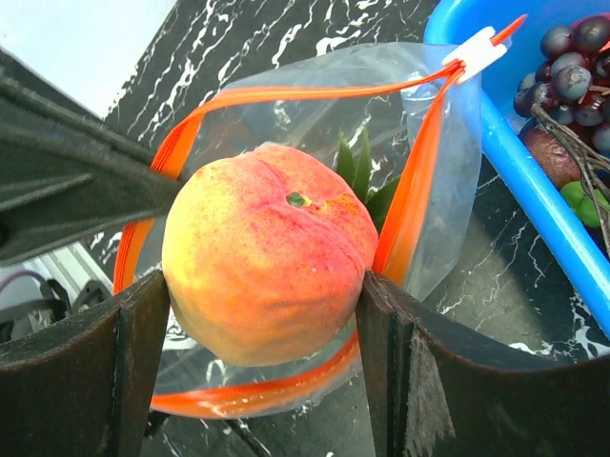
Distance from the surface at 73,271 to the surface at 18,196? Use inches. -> 17.7
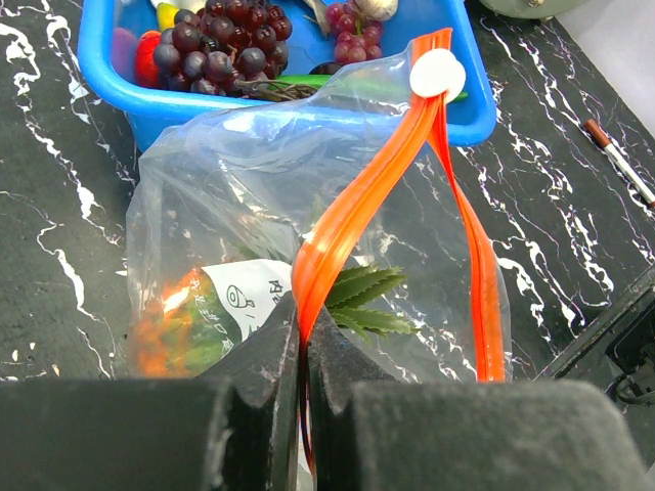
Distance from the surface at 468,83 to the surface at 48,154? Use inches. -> 14.0
